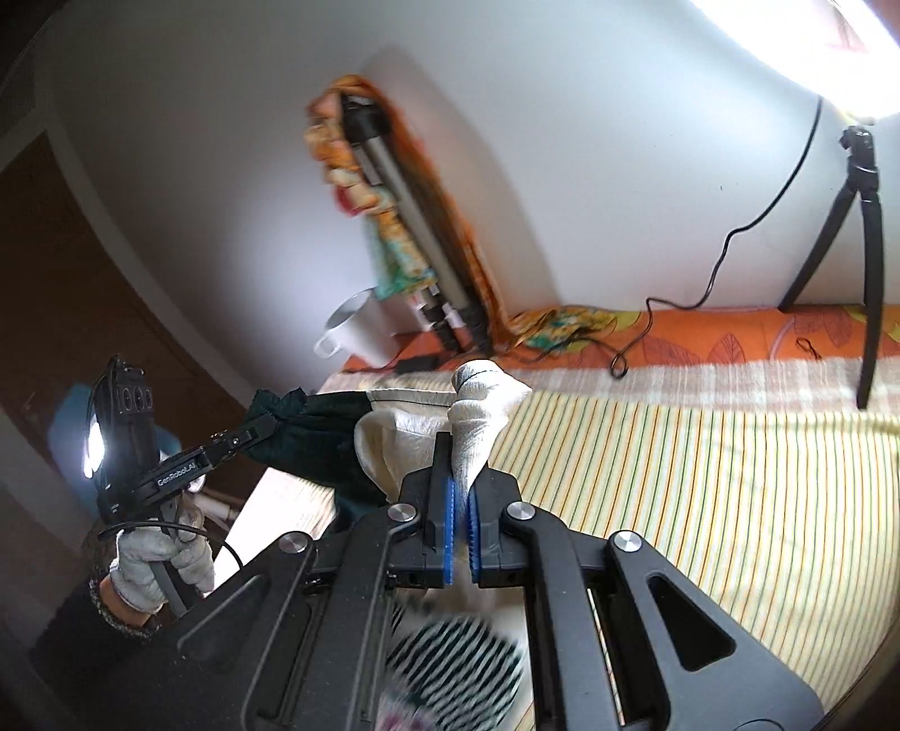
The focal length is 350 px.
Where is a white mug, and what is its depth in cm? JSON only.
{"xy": [358, 326], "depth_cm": 46.8}
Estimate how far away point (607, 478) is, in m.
0.225
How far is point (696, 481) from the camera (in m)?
0.183
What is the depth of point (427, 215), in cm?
30.8
